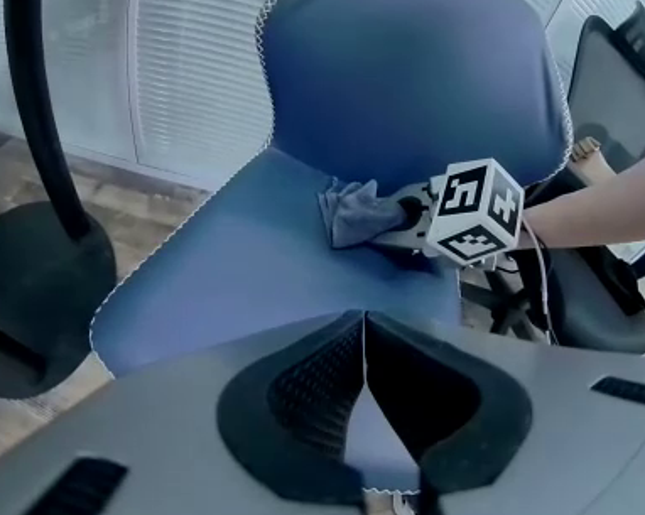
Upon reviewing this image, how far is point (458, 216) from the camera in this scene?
20.9 cm

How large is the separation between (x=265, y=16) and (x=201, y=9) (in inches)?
15.57

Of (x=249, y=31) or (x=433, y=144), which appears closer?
(x=433, y=144)

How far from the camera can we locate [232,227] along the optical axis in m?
0.310

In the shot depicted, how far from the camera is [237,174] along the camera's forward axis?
361 mm

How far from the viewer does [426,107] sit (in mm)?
276

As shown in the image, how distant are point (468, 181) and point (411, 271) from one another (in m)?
0.168

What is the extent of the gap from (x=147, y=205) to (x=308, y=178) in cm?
63.5

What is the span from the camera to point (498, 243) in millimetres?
207

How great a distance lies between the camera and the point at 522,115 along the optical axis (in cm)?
23.7

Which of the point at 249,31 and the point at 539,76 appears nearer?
the point at 539,76

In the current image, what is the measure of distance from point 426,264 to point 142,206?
82.3 cm

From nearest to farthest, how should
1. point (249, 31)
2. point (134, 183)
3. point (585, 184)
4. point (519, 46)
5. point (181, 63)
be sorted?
point (519, 46) → point (585, 184) → point (249, 31) → point (181, 63) → point (134, 183)

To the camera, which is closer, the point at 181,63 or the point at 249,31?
the point at 249,31

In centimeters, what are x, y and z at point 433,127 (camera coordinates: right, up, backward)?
(15.0, 17.2, -29.1)

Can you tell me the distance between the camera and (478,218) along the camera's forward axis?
0.617 ft

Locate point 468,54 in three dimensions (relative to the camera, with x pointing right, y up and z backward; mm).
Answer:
(184, 249, -219)

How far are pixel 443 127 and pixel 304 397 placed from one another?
342 millimetres

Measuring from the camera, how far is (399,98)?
27.8cm

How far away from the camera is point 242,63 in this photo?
50.6 centimetres

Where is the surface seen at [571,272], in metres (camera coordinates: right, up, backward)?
(0.515, -0.068, -0.403)

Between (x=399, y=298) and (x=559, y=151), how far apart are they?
29.4 centimetres

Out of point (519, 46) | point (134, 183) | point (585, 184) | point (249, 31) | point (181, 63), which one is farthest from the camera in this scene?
point (134, 183)
